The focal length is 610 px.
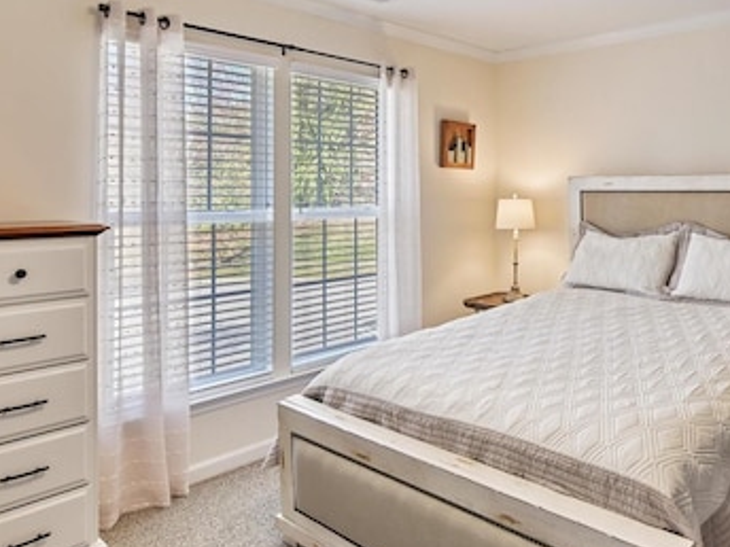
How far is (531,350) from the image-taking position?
91.4 inches

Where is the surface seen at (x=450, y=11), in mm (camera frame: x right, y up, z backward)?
(512, 1555, -3404)

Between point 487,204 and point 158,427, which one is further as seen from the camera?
point 487,204

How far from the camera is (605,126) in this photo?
377cm

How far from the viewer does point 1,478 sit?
2339 millimetres

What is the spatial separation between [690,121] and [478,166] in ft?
5.04

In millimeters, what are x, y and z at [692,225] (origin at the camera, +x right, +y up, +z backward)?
(1903, 269, -3209)

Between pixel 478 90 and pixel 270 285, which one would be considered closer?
pixel 270 285

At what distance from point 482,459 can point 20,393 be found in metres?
1.56

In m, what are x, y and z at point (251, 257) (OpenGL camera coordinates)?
(-0.55, 0.10, -3.35)

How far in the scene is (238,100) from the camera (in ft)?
10.6

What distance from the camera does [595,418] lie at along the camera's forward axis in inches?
65.5

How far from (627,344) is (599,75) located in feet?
7.35

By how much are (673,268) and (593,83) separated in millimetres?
1441

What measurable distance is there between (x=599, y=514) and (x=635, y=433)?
0.74 ft

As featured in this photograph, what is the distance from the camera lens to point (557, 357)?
2.22m

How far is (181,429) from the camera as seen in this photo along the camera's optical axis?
10.1 feet

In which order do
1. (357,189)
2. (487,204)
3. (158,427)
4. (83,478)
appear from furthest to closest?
(487,204)
(357,189)
(158,427)
(83,478)

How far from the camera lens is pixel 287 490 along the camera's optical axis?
2528 mm

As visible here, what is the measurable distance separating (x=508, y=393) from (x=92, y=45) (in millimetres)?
2261

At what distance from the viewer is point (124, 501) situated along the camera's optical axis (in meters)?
3.03

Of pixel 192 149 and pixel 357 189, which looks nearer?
pixel 192 149

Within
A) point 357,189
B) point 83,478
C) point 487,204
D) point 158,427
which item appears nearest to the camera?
point 83,478
